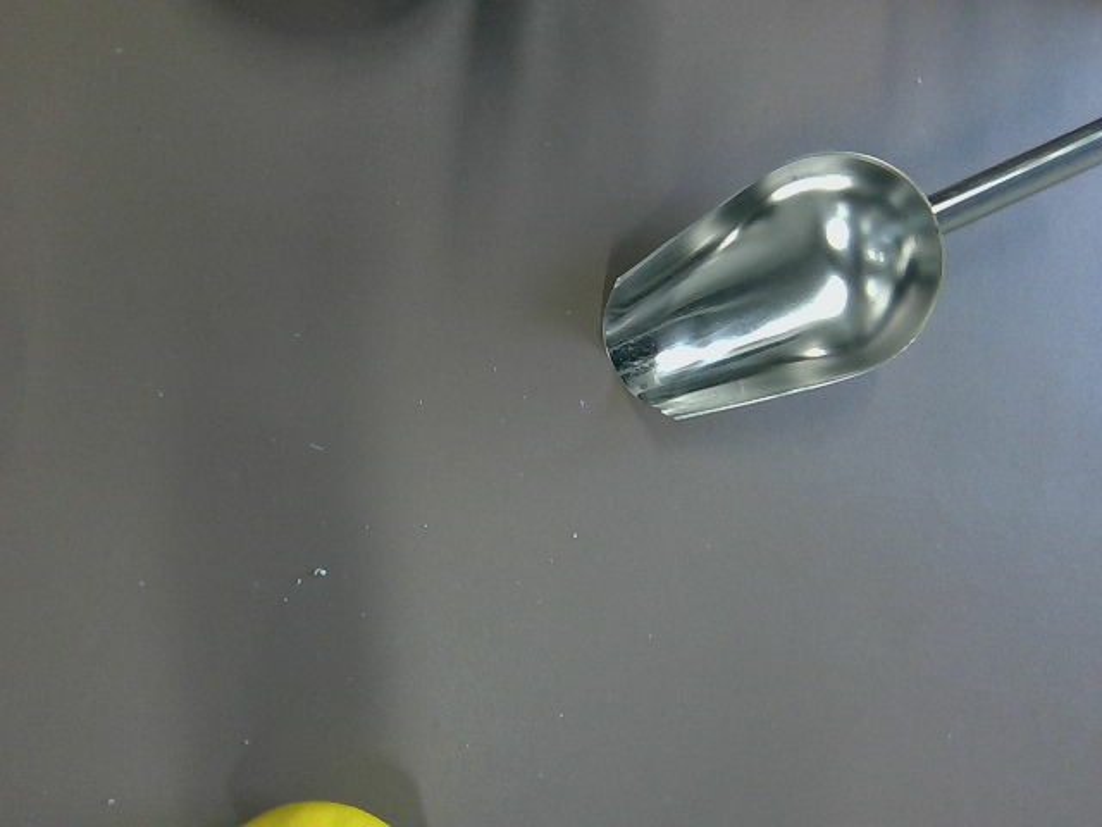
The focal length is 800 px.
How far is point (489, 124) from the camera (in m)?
0.367
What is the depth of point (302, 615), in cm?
36.9
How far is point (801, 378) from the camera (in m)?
0.363
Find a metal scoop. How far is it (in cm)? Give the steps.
Position in the image: (804, 279)
Edge pixels: (814, 155), (908, 343)
Apparent size = sqrt((908 - 814)**2 + (343 - 155)**2) = 210 px
True size ~ 9.3 cm
Distance = focal length * true size / apparent size = 800 * 9.3 / 210 = 35.4 cm
